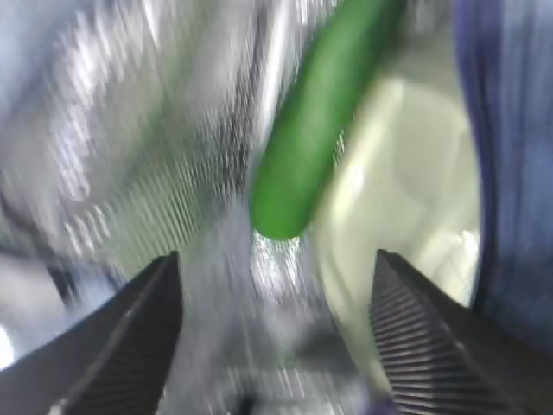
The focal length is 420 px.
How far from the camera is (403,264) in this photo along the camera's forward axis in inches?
4.23

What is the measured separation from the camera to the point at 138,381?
0.087 meters

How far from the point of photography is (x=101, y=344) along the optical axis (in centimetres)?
7.5

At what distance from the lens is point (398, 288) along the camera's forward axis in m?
0.099

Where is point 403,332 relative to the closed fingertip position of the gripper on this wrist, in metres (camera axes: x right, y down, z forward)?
(0.029, 0.006, -0.025)

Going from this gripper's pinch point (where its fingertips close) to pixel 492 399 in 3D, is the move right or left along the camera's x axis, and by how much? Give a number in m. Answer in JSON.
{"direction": "right", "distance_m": 0.031}

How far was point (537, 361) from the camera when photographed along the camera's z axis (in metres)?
0.069

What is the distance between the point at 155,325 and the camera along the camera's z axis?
0.320 ft

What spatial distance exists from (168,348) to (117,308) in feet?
0.088

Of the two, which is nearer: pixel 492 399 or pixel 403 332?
pixel 492 399

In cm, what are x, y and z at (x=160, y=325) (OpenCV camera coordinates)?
(-2.8, 3.2, 10.0)

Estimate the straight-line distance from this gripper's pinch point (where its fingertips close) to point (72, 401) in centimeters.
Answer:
6.8

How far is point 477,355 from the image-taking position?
0.232 feet

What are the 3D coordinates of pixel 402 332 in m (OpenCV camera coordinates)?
(0.028, 0.032, 0.097)

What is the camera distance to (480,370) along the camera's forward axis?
66 mm

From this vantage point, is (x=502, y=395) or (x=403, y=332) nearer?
(x=502, y=395)

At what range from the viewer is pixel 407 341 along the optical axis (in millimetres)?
94

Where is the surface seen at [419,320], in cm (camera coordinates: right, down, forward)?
(2.9, 2.6, 8.7)

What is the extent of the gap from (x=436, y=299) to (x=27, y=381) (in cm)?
7.6

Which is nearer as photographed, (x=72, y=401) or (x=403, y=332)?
(x=72, y=401)

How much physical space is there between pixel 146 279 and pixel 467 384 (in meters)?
0.069

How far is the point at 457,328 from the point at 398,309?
0.020m

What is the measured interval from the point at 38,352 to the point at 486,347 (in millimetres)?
77
